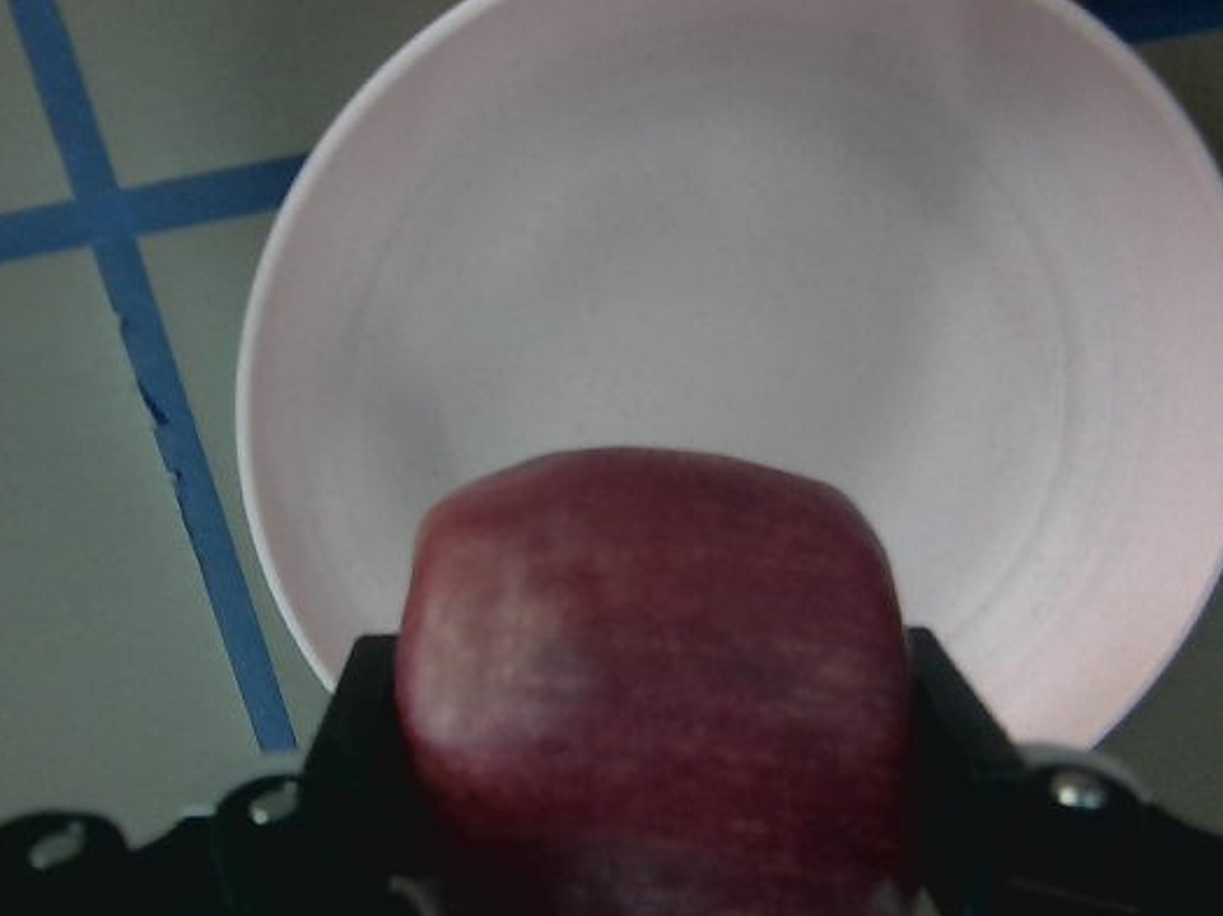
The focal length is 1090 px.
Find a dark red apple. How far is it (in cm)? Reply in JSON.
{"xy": [651, 663], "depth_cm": 12.1}
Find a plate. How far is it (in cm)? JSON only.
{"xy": [802, 192], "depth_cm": 21.5}
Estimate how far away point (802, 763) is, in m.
0.120
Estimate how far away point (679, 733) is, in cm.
11.9
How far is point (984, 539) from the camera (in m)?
0.240
